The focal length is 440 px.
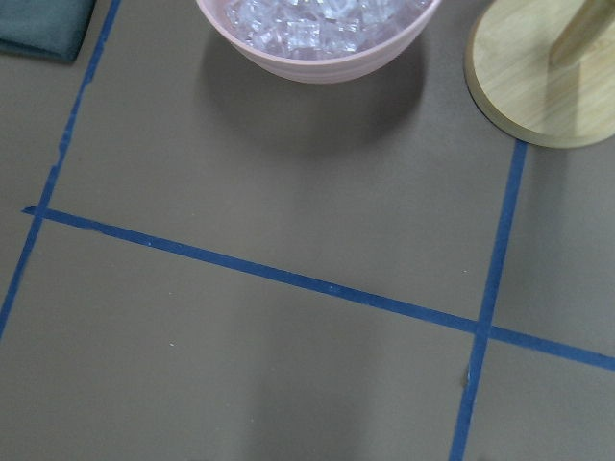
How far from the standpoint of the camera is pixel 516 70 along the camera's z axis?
0.37 meters

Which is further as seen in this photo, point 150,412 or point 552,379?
point 150,412

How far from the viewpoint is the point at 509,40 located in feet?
1.22

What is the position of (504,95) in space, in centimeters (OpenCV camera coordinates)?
(16.2, -11.0, 36.6)

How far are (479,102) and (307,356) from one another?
0.26 m

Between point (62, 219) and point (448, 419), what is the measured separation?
374 mm

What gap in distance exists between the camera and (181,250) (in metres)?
0.39

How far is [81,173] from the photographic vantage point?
0.41 meters

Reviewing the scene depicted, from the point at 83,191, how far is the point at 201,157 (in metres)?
0.12

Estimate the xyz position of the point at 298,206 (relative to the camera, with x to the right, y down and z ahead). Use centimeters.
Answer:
(-0.9, -2.0, 38.4)

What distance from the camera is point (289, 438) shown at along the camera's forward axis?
354 millimetres

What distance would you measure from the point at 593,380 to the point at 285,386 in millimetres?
235

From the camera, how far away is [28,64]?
1.446 ft

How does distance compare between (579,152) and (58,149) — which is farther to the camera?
(58,149)

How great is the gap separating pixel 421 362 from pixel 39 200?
0.37m

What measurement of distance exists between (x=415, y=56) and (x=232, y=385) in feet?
1.07

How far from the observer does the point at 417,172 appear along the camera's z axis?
37.6 centimetres

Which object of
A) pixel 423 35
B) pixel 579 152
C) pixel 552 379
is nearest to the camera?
pixel 552 379

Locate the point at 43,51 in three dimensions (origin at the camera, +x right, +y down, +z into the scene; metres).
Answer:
(-0.258, -0.173, 0.431)

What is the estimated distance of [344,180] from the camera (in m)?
0.38

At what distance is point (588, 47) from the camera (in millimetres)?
331

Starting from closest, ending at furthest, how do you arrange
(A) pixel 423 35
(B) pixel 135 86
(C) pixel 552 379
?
(C) pixel 552 379, (A) pixel 423 35, (B) pixel 135 86

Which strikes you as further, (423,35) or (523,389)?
(423,35)
